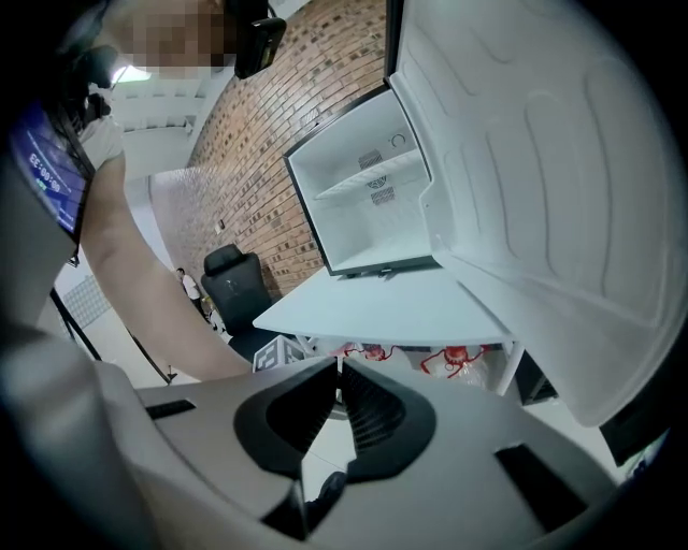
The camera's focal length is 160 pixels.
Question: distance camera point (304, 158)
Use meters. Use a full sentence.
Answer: Point (304, 158) appears at a camera distance of 0.45 meters.

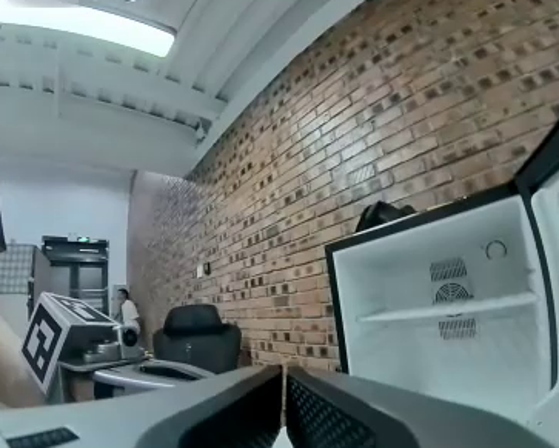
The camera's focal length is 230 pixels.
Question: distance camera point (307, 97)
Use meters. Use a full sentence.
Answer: Point (307, 97) appears at a camera distance of 1.11 meters.

